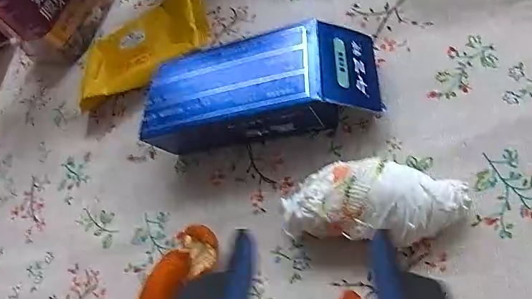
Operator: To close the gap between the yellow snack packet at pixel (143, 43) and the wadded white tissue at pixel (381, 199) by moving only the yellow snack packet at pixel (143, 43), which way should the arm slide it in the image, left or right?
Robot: right
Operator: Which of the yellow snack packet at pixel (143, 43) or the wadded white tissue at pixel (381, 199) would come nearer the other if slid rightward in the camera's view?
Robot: the yellow snack packet
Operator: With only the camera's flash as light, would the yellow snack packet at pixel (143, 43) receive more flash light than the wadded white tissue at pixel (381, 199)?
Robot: no
